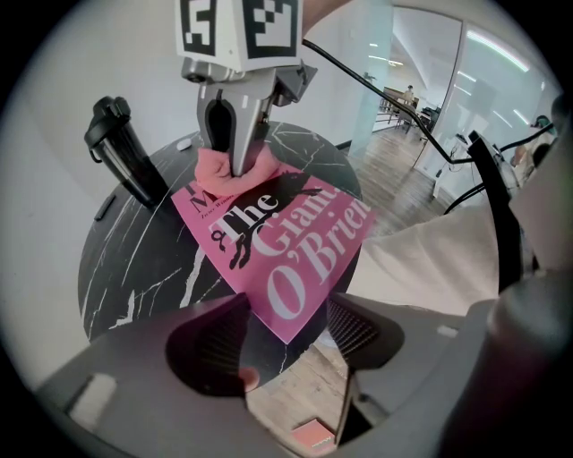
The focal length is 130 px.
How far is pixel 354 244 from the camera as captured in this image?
11.8 centimetres

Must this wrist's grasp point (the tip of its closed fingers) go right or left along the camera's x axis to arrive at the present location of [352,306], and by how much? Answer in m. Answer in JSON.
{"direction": "right", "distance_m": 0.027}

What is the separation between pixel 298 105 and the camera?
30.83 inches

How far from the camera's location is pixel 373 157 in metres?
1.542

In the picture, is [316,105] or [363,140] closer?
[316,105]

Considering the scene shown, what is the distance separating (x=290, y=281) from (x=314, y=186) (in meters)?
0.116

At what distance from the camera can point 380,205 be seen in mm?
1092

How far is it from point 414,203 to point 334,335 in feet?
5.523

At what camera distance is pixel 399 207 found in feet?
3.544

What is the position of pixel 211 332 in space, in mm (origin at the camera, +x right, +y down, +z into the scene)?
(-36, 49, 49)

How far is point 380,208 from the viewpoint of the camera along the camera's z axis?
3.512 feet

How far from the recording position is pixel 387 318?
0.150 ft

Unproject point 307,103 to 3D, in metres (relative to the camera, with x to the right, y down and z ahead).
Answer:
(0.140, -0.943, 0.803)

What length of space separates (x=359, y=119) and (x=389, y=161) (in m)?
0.805

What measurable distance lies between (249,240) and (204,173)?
9.5 centimetres

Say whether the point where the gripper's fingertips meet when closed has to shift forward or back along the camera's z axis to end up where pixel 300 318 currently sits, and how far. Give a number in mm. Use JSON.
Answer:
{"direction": "back", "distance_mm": 23}

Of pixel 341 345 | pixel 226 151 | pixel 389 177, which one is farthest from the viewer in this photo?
pixel 389 177

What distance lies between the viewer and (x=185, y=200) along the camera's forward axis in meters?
0.158

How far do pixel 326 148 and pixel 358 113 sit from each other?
143.0 centimetres

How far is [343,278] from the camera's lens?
0.120 metres

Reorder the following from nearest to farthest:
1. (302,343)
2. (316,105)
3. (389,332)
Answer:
(389,332), (302,343), (316,105)

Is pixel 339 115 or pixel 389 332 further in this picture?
pixel 339 115

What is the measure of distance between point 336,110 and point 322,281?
57.87 inches

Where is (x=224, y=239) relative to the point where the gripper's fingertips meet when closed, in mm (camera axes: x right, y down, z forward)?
(-71, -42, 15)

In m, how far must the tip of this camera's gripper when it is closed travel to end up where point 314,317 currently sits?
0.032

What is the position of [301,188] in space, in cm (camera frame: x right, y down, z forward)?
(1.5, -4.8, 16.1)
